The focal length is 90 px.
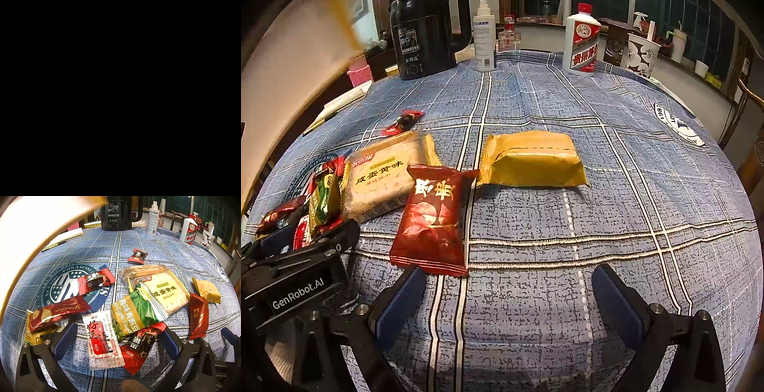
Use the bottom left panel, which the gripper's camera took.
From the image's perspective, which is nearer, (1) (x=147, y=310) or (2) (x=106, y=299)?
(1) (x=147, y=310)

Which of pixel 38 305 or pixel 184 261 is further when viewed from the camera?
pixel 184 261

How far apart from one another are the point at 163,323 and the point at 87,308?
0.089 metres

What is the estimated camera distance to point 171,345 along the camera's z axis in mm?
67

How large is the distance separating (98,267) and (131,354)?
163mm

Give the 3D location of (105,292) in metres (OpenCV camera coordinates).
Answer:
(-0.016, -0.005, 0.144)

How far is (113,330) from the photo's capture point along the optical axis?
0.098m

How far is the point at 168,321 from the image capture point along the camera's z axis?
4.40 inches

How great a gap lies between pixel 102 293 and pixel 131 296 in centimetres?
5.9

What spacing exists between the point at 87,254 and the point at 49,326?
0.633 feet

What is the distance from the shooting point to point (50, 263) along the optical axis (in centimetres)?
20.8

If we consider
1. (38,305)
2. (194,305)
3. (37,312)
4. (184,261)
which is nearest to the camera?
(37,312)

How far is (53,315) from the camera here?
0.273 feet

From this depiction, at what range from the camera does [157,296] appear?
4.53 inches

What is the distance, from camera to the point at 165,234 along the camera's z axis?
35.0 cm

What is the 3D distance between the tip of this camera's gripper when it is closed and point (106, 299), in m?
0.032

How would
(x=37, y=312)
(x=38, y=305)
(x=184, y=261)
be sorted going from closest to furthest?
(x=37, y=312), (x=38, y=305), (x=184, y=261)

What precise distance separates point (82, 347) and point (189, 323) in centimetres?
15.7

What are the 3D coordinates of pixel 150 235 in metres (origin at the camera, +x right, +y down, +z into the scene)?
(0.146, -0.253, 0.318)

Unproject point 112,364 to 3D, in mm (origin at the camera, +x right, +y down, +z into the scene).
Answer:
(-4, 70, 75)

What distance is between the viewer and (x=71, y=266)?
0.612ft

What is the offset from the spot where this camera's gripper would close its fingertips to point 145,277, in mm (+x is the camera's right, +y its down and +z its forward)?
(44, -61, 4)

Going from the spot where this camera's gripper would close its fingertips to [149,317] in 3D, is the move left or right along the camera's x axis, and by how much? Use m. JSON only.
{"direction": "right", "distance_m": 0.034}

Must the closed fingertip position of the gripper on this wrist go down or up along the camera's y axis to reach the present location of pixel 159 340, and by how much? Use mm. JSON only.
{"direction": "down", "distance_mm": 22}

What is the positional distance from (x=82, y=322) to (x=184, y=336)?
0.472 ft

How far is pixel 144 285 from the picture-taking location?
0.354 feet

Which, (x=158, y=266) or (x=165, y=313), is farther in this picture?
(x=158, y=266)
